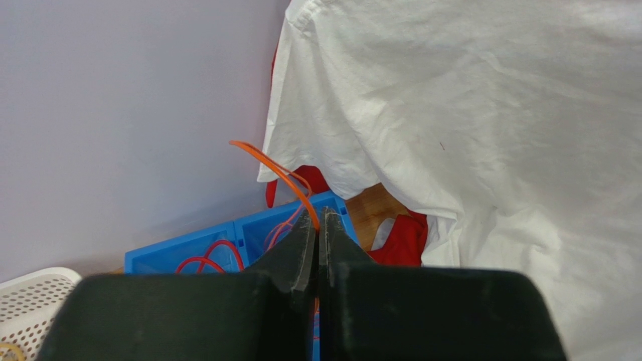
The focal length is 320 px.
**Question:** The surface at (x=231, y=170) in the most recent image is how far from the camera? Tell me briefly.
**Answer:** Looks like 461 millimeters.

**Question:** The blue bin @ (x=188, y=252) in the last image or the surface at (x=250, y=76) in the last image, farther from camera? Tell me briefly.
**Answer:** The more distant is the blue bin @ (x=188, y=252) in the last image.

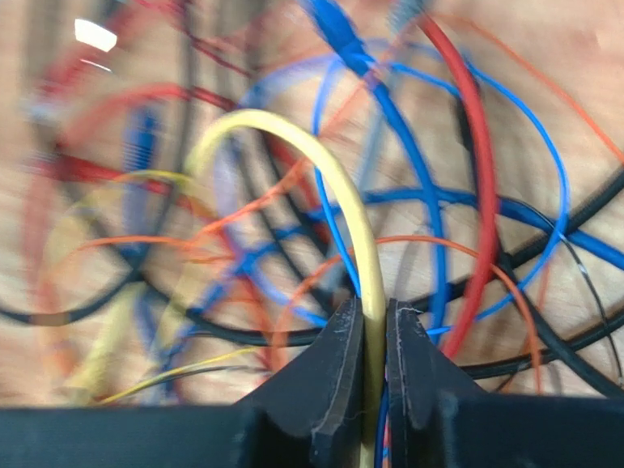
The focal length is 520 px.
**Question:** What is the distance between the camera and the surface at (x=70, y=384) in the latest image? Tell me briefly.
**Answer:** Estimated at 306 millimeters.

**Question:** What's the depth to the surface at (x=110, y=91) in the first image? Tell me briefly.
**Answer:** Looks like 310 millimeters.

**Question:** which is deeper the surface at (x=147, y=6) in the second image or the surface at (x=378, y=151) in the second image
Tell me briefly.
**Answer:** The surface at (x=147, y=6) in the second image, it's more distant.

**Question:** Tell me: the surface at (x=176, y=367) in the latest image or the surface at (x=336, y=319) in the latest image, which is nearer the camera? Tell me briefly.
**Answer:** Pretty sure it's the surface at (x=336, y=319) in the latest image.

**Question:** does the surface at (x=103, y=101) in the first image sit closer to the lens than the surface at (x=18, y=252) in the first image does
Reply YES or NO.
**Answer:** YES

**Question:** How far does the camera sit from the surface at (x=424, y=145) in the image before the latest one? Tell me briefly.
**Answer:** Roughly 313 millimeters.

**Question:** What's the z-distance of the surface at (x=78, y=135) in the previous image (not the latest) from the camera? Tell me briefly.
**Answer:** Approximately 331 millimeters.

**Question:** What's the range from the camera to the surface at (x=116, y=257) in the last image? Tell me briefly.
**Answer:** 297 millimeters from the camera.

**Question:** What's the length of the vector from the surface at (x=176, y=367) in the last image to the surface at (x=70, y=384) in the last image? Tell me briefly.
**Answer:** Approximately 73 millimeters.

